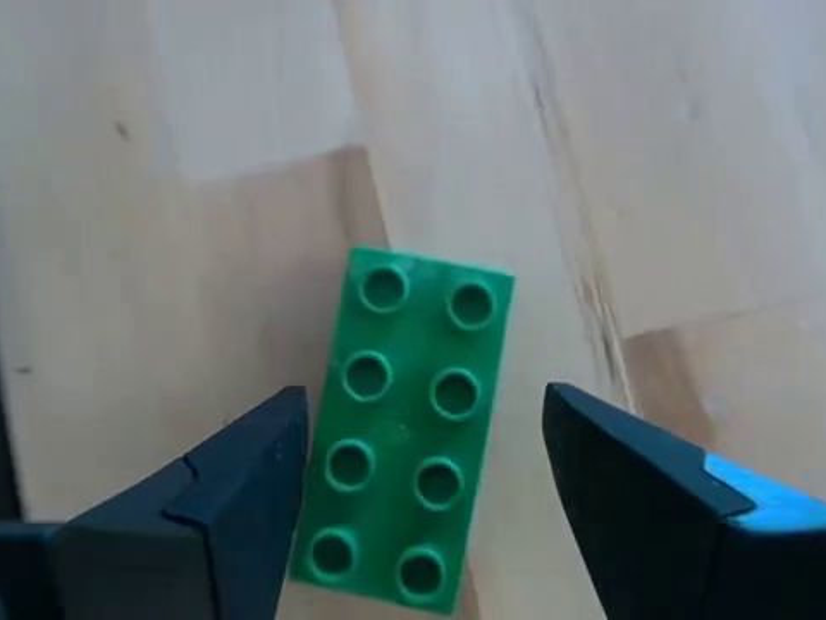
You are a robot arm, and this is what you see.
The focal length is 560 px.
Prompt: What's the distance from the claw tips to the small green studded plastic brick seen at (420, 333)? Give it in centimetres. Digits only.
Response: 1.6

